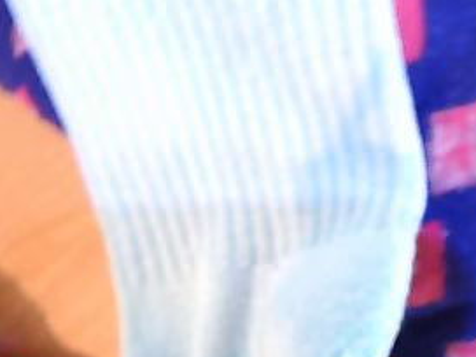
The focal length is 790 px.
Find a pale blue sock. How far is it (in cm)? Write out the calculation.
Location: (228, 151)
Opposite edges: (107, 244), (426, 189)
Size in the image = √((426 − 107)² + (244 − 189)²) = 324 px
Physical size ≈ 6.0 cm
Distance from the camera = focal length × physical size ÷ size in the image = 790 × 6.0 ÷ 324 = 14.6 cm
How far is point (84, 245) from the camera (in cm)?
17.5
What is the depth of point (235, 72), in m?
0.138
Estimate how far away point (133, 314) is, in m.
0.150
